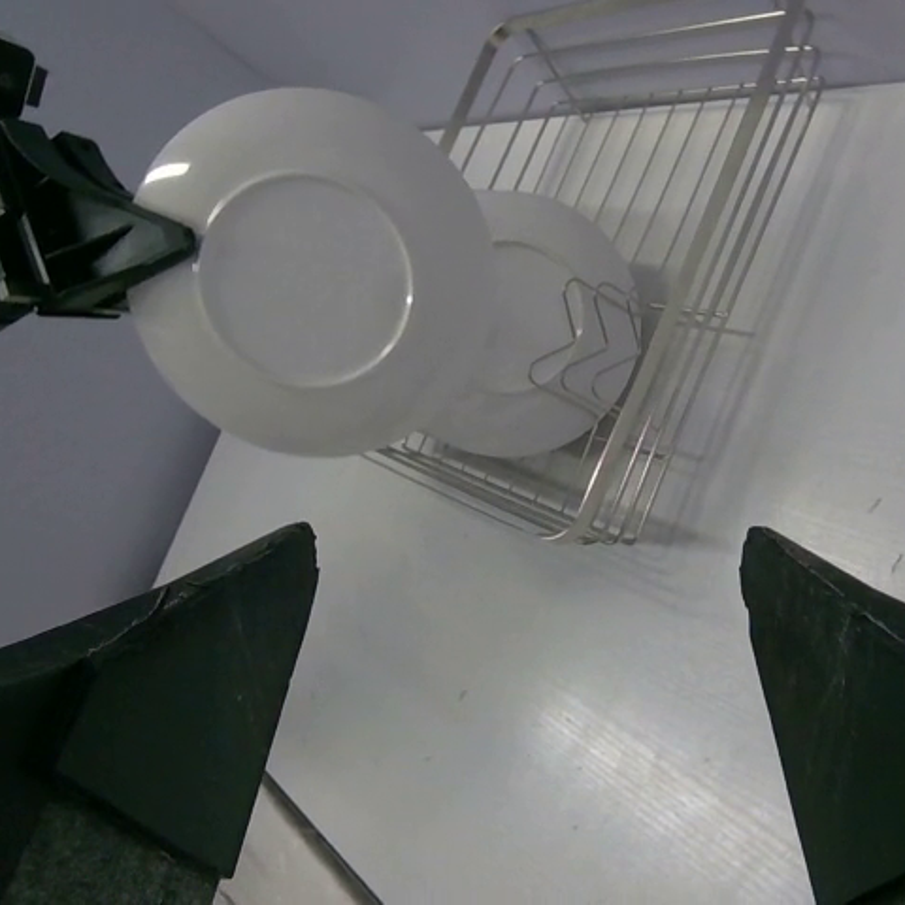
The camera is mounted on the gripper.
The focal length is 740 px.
1. what's the side-to-side gap from the fingers to the plate at x=325, y=321
Answer in cm. Answer in JSON. Count right as positive.
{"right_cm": -12.1}
2. What advance is still needed to bring the fingertips level with the plate at x=325, y=321? Answer in cm. Answer in JSON.
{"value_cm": 23.0}
